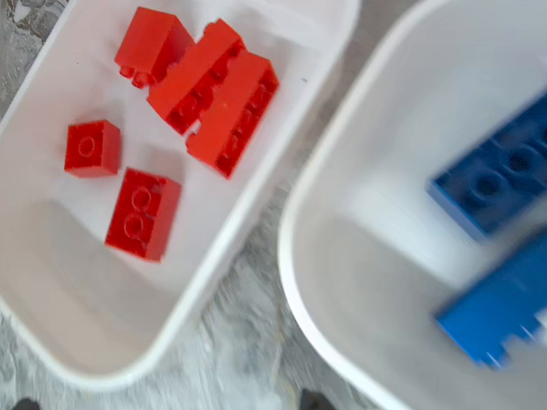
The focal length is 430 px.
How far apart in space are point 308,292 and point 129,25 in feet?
0.68

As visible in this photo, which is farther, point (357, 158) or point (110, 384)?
point (357, 158)

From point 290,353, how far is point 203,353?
50 mm

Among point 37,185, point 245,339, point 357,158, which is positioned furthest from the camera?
point 37,185

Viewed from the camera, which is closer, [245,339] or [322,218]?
[322,218]

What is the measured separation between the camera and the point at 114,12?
26.2 cm

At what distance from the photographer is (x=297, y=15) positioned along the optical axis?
264 mm

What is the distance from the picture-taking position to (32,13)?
32.7 centimetres

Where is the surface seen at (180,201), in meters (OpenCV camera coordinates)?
(-0.060, -0.002, 0.265)

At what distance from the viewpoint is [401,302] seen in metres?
0.23

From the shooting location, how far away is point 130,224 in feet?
0.82

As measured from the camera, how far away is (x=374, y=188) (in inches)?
9.54

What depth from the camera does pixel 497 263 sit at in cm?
22.5

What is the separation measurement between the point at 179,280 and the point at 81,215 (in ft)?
0.29

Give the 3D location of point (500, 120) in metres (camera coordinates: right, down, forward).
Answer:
(0.103, -0.039, 0.238)

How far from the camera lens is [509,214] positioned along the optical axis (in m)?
0.21

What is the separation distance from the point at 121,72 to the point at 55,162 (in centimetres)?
7.9

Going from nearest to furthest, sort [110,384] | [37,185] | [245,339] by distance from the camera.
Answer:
[110,384], [245,339], [37,185]

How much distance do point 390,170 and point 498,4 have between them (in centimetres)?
8.1

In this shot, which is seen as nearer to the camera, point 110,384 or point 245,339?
point 110,384

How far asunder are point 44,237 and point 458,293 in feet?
0.80

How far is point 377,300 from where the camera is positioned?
23.5 centimetres

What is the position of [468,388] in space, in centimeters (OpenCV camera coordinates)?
(8.1, 7.5, 22.2)
